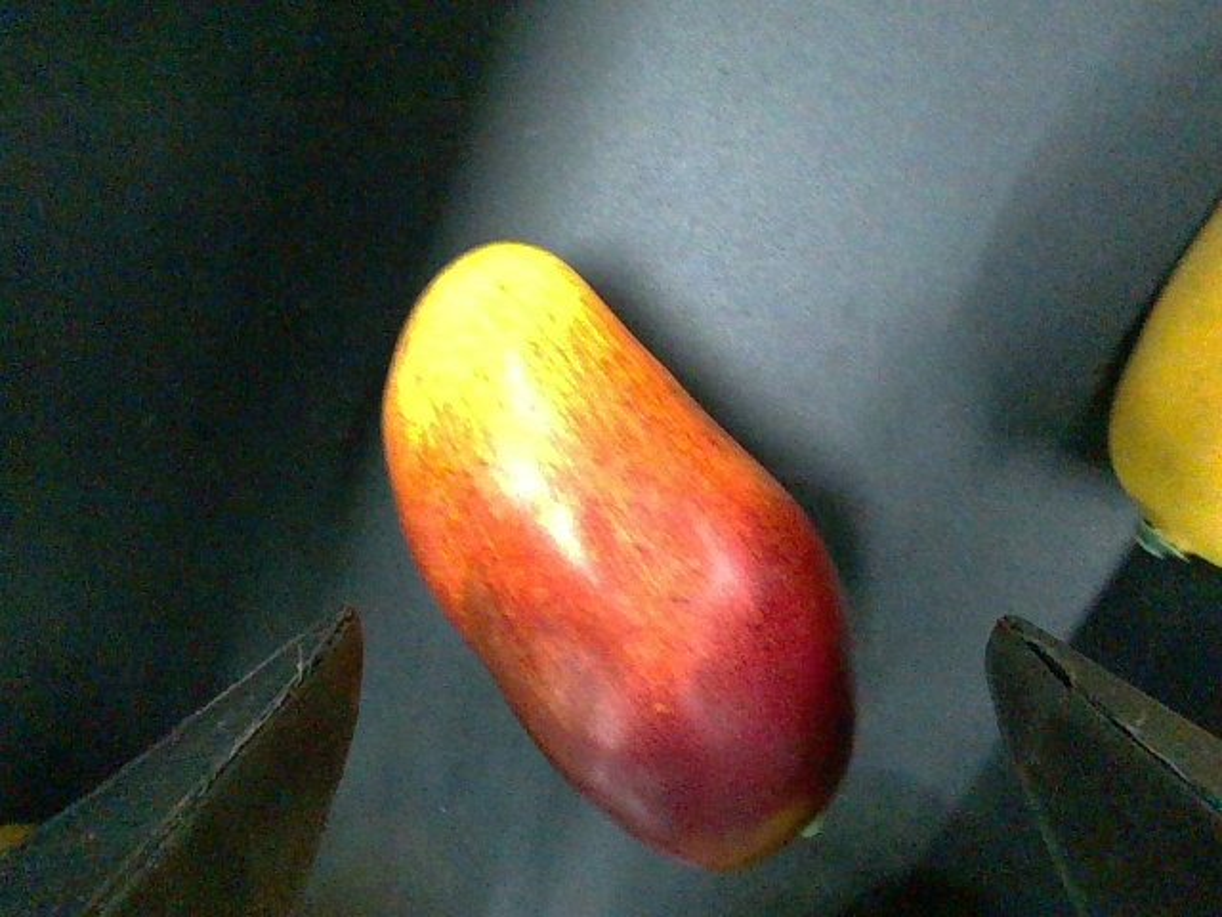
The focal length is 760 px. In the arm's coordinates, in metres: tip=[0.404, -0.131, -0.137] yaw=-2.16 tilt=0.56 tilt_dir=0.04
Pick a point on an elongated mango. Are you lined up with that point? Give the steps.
Elongated mango: at (638, 583)
Going straight down, the gripper lands at: (693, 615)
Error right in the picture ~ -0.009 m
Error up in the picture ~ 0.004 m
Picture right, in the arm's axes = (cos(yaw), sin(yaw)) = (cos(-2.16), sin(-2.16)) = (-0.556, -0.831)
Picture up, in the arm's axes = (-sin(yaw), cos(yaw)) = (0.831, -0.556)
Move = error right * picture right + error up * picture up = -0.009 * (-0.556, -0.831) + 0.004 * (0.831, -0.556) = (0.008, 0.005) m
Goal = tip + move = (0.404, -0.131) + (0.008, 0.005) = (0.412, -0.126) m
Length of the move = sqrt(0.008**2 + 0.005**2) = 0.009 m
Lined up (within 0.02 m)? 0.009 < 0.02, so yes
